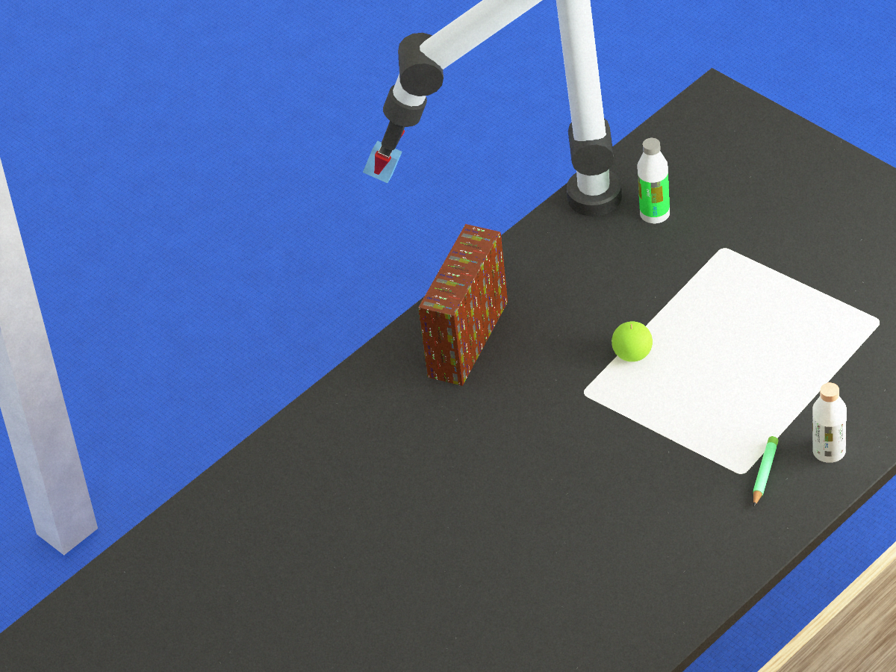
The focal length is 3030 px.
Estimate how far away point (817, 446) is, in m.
4.862
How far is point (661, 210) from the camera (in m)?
5.270
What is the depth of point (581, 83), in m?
5.112
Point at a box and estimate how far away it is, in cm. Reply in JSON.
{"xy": [463, 305], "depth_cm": 497.2}
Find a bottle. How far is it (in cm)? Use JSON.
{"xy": [653, 183], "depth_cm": 522.0}
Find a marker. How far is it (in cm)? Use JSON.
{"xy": [764, 469], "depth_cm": 485.7}
